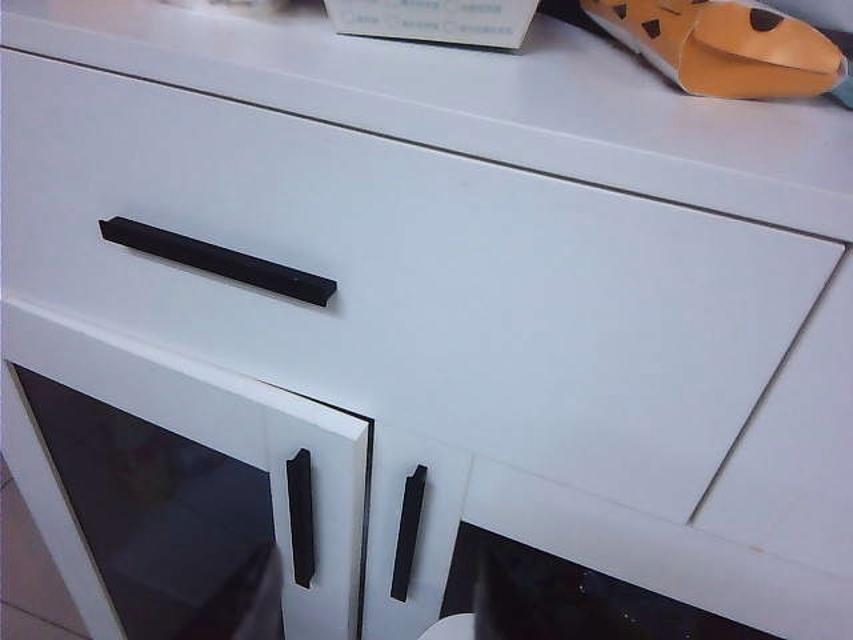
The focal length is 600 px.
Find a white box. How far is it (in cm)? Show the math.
Pixel: (427, 20)
Endpoints: (333, 26), (529, 26)
Size in the image = 529 - 333 = 196 px
Actual size ≈ 11.0 cm
Distance from the camera = focal length · actual size / size in the image = 600 · 11.0 / 196 = 33.7 cm
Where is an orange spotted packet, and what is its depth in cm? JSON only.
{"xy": [720, 48], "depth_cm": 30.0}
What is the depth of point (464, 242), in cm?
30.0
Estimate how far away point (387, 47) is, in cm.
33.7
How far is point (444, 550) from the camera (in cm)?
45.1
